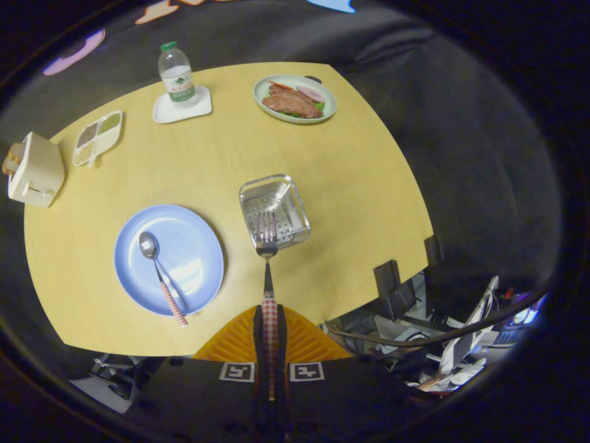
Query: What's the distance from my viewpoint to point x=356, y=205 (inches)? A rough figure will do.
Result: Roughly 16in.
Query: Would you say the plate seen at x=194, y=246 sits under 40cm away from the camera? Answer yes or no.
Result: Yes.
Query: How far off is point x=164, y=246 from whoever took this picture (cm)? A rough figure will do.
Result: Roughly 29cm.
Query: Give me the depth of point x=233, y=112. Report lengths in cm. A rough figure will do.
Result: Roughly 39cm.
